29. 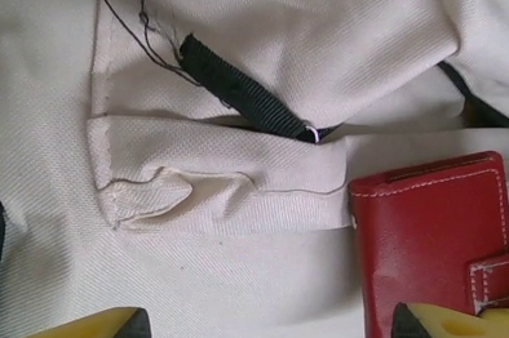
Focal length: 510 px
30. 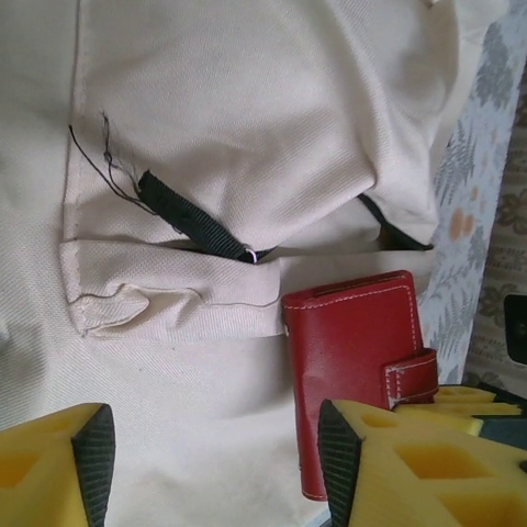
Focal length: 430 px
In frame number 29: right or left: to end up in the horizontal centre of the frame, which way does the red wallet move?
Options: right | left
left
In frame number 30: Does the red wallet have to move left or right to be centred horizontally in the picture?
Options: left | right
left
